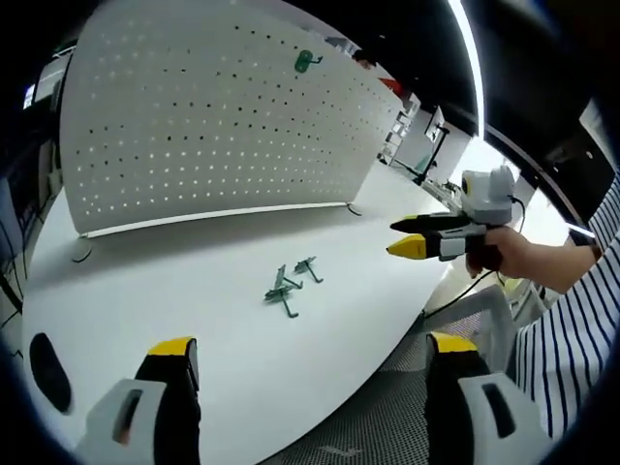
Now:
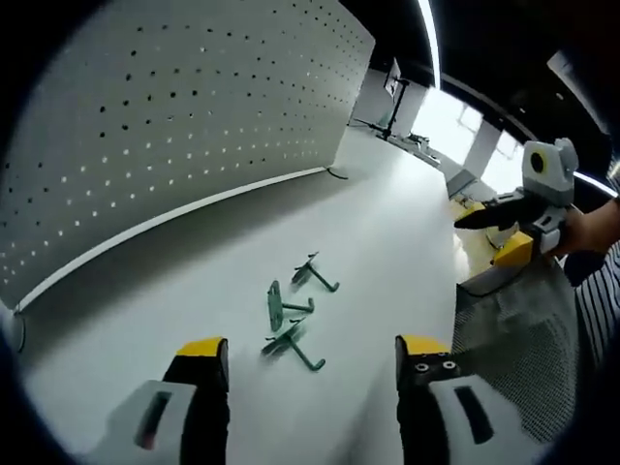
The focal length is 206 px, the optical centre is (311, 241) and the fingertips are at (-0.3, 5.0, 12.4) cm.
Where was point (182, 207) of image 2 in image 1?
[220, 211]
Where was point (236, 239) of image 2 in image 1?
[252, 242]
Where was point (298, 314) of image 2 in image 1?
[292, 286]
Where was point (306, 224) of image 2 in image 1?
[315, 240]
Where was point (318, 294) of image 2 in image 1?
[307, 281]
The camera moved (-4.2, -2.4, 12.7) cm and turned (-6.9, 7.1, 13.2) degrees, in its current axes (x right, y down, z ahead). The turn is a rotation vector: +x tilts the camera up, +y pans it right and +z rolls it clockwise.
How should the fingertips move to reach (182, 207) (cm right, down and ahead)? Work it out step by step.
In image 1: (220, 211)
Lens distortion: too large to triangulate
Depth by eye ≈ 23.8 cm
Right of the camera ≈ -17.6 cm
Down from the camera ≈ -4.6 cm
From the fingertips = (right, down, depth) − fingertips = (-17.6, -4.6, 23.8) − (-0.3, 5.0, 12.4) = (-17.3, -9.6, 11.4) cm
Between the fingers? no
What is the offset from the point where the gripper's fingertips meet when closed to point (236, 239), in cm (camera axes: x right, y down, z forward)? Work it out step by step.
In image 1: (252, 242)
Lens distortion: too large to triangulate
Depth by eye ≈ 22.6 cm
Right of the camera ≈ -8.6 cm
Down from the camera ≈ -0.2 cm
From the fingertips = (right, down, depth) − fingertips = (-8.6, -0.2, 22.6) − (-0.3, 5.0, 12.4) = (-8.3, -5.2, 10.2) cm
Between the fingers? no
